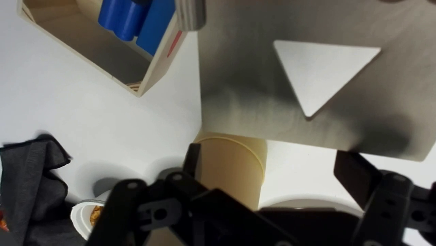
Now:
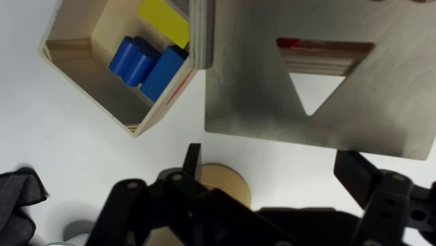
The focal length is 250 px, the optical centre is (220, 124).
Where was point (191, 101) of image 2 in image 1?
[194, 51]
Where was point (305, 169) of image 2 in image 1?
hidden
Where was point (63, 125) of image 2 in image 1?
[68, 90]
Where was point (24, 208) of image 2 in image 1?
[53, 171]
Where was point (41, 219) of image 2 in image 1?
[70, 179]
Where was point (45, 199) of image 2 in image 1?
[69, 161]
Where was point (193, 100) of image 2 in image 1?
[195, 49]
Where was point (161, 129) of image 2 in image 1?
[167, 84]
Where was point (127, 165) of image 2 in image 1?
[138, 124]
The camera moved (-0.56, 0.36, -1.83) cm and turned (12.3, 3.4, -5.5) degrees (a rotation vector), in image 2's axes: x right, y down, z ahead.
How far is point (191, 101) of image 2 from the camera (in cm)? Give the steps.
In image 1: (194, 51)
Lens distortion: small
Without the rotation = (194, 51) rotated by (-12.3, -3.4, 5.5) degrees = (185, 103)
Disparity in x = 185 − 191 = -6 px, too small to triangulate
Depth ≈ 30.4 cm
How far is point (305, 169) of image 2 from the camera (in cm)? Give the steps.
In image 1: hidden, so can't triangulate
Depth ≈ 30.1 cm
